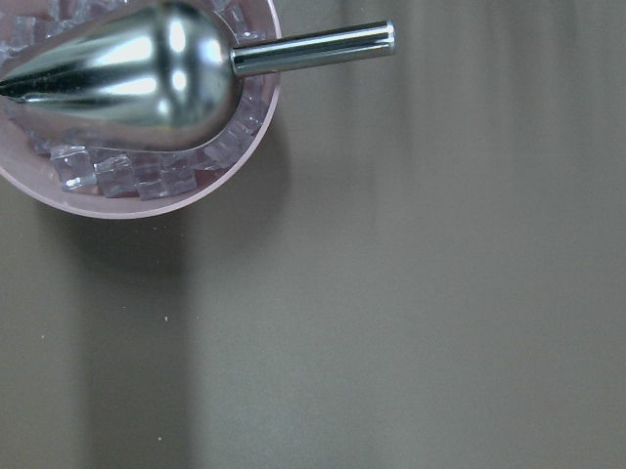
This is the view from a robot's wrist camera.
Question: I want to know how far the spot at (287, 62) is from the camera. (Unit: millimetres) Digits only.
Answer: 261

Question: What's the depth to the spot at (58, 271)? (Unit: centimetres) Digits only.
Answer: 36.3

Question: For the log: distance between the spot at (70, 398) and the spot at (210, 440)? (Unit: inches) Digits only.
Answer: 4.6

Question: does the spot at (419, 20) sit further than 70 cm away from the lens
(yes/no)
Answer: no

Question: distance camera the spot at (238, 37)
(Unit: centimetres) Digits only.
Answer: 31.6

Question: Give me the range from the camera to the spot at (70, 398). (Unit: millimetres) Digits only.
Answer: 365

